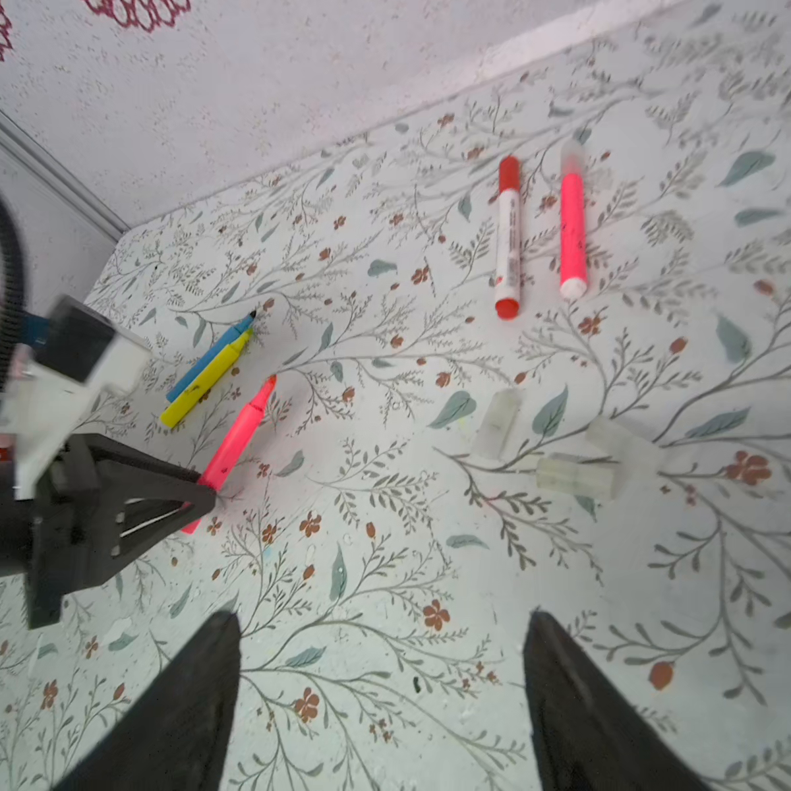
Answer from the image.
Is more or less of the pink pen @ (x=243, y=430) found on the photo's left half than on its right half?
More.
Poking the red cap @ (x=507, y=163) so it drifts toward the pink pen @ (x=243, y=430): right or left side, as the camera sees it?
Right.
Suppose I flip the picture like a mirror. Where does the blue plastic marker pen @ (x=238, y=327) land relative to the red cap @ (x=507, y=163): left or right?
Right.
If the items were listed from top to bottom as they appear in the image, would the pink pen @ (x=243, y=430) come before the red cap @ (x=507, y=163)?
No.
